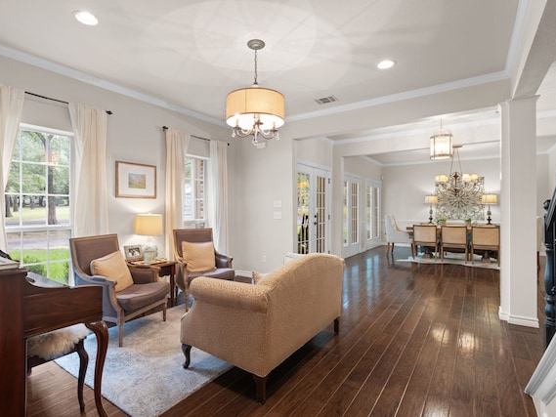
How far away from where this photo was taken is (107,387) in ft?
7.04

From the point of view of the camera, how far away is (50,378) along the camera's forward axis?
225 centimetres

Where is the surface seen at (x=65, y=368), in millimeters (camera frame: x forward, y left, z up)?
(2383, 1701, -1283)

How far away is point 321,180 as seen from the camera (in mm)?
6717

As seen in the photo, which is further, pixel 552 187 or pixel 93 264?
pixel 552 187

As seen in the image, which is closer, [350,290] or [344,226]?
[350,290]

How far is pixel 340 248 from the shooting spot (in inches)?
283

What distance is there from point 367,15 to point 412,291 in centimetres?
384

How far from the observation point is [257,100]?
2.61 meters

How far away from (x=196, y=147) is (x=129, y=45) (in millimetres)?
2165

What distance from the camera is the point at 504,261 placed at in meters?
3.60

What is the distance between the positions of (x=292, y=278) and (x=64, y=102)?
320 centimetres

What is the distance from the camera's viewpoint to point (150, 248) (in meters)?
3.76

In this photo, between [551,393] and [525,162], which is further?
[525,162]

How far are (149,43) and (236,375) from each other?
3.03m

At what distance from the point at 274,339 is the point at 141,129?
11.1 ft

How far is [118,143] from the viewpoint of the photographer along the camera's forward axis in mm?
3855

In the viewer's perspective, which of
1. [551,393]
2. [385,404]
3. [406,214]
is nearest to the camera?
[551,393]

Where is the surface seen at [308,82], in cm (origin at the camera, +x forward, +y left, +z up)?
(375, -36, 154)

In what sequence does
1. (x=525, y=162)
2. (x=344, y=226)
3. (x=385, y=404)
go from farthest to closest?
1. (x=344, y=226)
2. (x=525, y=162)
3. (x=385, y=404)

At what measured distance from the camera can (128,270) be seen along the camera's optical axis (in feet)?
11.0

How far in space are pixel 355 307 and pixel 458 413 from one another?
6.61ft

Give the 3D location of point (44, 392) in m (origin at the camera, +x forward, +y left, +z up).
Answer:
(2.08, 1.64, -1.29)
